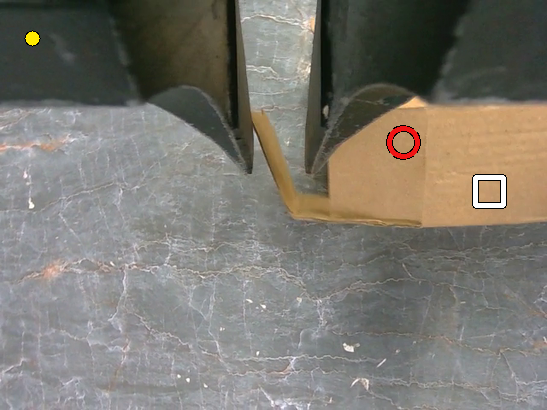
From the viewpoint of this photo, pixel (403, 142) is 5.2 inches away.
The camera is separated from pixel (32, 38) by 1.2 inches.
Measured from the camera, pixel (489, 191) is 5.3 inches away.
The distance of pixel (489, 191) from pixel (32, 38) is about 5.9 inches.
